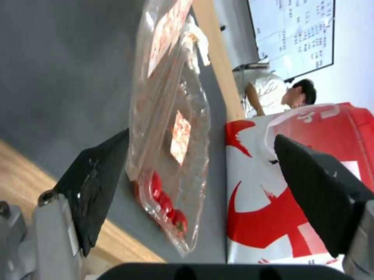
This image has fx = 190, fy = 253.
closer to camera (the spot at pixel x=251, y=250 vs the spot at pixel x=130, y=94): The spot at pixel x=130, y=94.
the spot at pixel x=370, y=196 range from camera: 7 centimetres.
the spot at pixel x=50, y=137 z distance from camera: 12 centimetres.
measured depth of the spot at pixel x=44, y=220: 6 centimetres.
